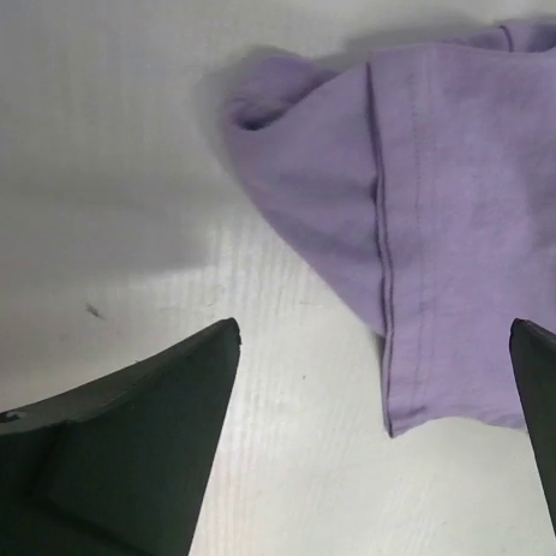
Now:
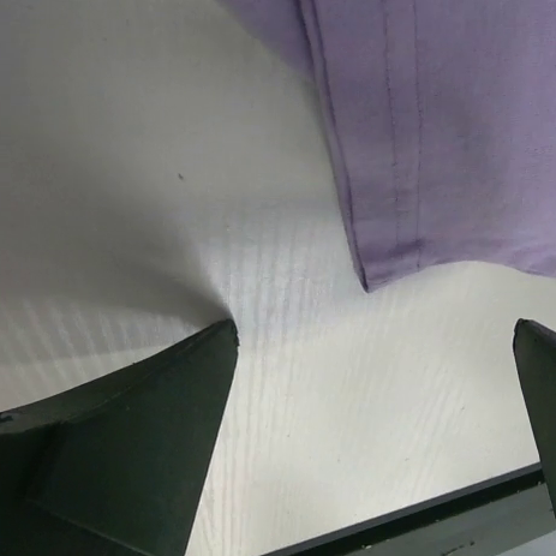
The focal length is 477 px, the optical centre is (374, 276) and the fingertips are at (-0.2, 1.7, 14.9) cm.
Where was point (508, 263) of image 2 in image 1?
[478, 418]
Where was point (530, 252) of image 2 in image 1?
[490, 412]
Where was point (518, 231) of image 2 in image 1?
[483, 399]
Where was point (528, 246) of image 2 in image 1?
[489, 409]
